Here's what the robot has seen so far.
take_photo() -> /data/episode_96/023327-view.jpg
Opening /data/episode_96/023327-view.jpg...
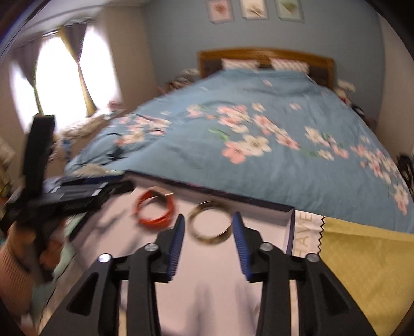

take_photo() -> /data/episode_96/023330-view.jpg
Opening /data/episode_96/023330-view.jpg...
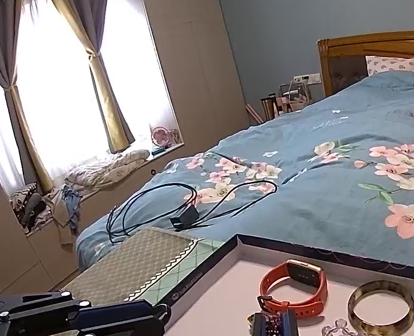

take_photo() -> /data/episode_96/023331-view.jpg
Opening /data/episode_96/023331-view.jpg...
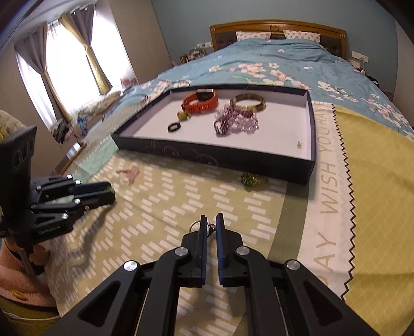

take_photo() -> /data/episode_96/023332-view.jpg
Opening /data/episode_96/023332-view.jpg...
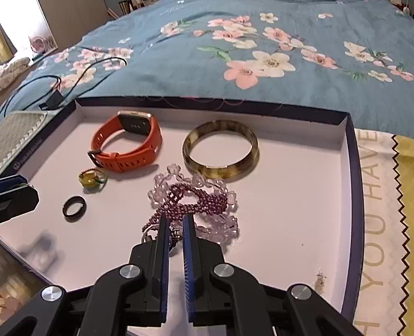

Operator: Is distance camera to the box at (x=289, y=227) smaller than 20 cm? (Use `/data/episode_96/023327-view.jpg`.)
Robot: yes
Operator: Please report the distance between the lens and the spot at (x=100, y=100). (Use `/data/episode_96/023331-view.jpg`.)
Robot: 175.4 cm
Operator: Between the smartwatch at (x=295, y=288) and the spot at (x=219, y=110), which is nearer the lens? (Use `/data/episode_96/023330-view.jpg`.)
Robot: the smartwatch at (x=295, y=288)
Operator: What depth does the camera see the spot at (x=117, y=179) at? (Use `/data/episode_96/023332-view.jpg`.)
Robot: 20.4 cm
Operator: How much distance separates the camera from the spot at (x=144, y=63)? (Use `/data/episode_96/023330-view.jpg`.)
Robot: 256.8 cm
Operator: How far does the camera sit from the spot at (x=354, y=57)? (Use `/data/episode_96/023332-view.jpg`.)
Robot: 52.0 cm
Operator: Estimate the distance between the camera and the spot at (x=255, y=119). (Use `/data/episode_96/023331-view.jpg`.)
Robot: 20.9 cm
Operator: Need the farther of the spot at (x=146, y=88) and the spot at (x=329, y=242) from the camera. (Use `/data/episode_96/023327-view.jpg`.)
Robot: the spot at (x=146, y=88)
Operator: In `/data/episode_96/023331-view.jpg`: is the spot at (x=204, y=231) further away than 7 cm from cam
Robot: yes
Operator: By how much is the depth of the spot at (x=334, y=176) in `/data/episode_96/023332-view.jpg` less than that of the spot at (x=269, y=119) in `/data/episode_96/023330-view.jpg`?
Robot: 234.7 cm
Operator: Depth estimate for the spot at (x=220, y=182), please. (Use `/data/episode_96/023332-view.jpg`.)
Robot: 17.8 cm
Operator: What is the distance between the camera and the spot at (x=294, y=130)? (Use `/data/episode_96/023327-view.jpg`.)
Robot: 56.8 cm
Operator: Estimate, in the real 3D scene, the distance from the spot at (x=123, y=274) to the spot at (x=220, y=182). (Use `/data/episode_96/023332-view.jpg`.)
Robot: 11.3 cm
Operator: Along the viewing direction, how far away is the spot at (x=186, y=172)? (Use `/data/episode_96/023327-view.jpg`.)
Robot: 41.9 cm
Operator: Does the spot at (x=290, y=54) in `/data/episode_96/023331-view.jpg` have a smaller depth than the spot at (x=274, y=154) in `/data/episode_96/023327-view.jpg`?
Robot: no
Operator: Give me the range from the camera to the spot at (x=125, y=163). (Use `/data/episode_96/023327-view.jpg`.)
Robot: 50.2 cm
